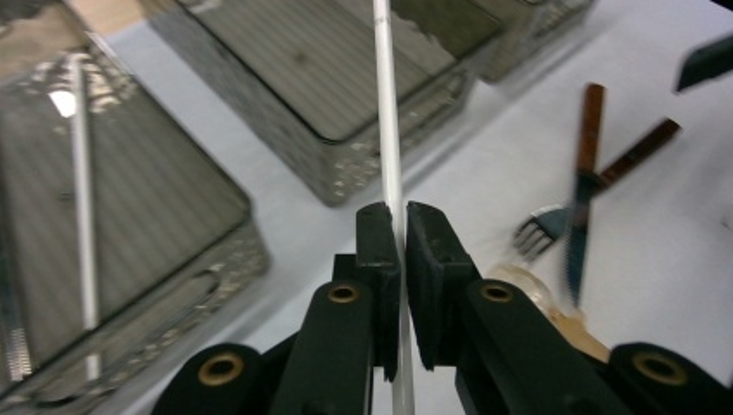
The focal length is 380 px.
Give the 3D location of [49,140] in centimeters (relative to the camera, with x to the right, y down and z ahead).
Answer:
(-22.6, -4.8, 26.5)

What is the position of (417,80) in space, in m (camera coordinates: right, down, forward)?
(0.043, -0.108, 0.318)

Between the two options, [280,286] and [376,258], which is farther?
[280,286]

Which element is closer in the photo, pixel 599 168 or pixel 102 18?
pixel 599 168

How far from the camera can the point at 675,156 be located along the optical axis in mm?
301

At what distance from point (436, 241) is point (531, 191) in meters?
0.22

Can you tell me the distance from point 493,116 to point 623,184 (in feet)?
0.36

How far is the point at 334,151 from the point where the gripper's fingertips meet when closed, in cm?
9.3

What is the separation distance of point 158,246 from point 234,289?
63 millimetres

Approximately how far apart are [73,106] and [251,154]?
0.14 meters

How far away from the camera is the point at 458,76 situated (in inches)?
9.70

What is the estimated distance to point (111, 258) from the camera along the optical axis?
0.758 ft

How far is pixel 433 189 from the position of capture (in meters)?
0.27

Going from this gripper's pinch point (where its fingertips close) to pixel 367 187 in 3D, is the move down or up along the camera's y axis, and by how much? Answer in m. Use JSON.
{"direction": "up", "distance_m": 0.022}

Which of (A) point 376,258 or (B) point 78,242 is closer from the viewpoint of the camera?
(A) point 376,258

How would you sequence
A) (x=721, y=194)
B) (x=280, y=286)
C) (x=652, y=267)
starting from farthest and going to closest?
(x=721, y=194) → (x=652, y=267) → (x=280, y=286)

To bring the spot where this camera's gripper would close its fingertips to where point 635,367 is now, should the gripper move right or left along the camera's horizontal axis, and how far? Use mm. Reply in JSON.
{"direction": "right", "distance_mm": 29}

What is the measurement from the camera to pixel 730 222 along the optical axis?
27.5 centimetres

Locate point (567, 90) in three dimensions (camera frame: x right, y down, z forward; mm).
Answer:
(176, -103, 326)

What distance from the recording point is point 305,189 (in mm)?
266

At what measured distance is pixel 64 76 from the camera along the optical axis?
0.29 metres

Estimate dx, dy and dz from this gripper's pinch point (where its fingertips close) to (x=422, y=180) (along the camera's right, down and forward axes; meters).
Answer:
(0.032, -0.027, 0.162)

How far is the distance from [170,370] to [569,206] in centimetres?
27.8

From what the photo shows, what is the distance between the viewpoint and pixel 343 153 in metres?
0.20

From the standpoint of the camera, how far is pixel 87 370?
16.6 cm

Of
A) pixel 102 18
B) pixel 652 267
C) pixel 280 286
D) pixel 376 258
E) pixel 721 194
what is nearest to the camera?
pixel 376 258

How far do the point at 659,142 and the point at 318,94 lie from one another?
275 mm
